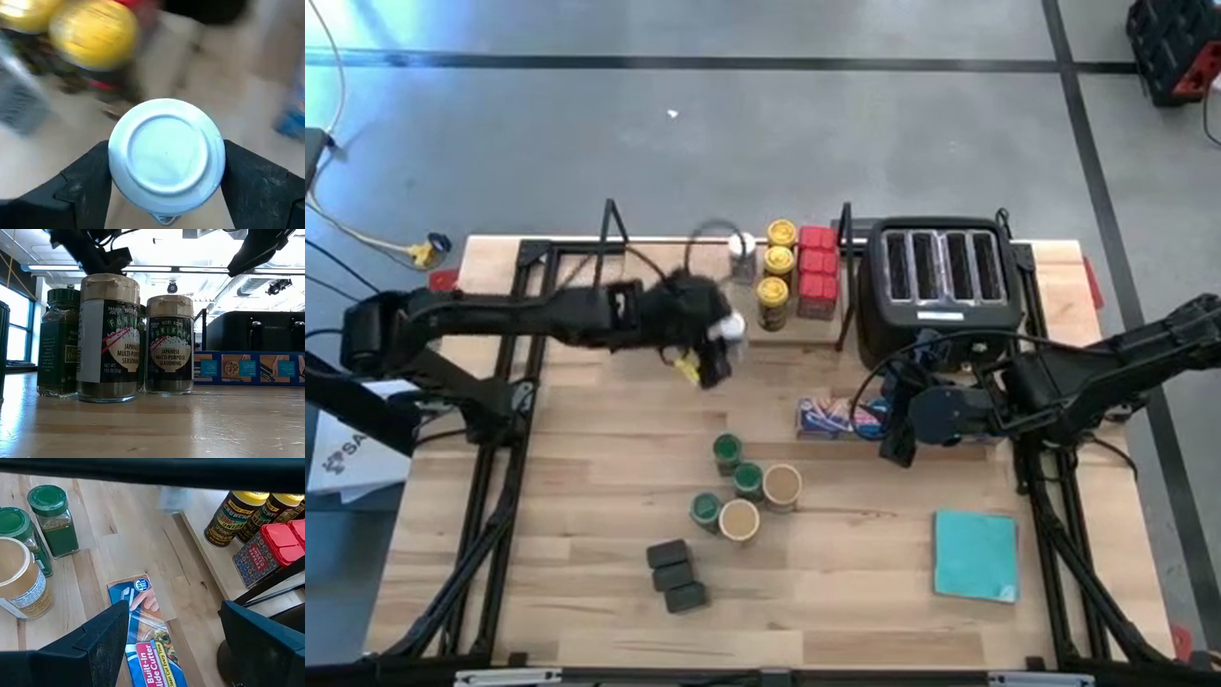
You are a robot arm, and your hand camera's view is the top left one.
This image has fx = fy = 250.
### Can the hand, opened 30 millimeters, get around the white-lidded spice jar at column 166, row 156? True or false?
false

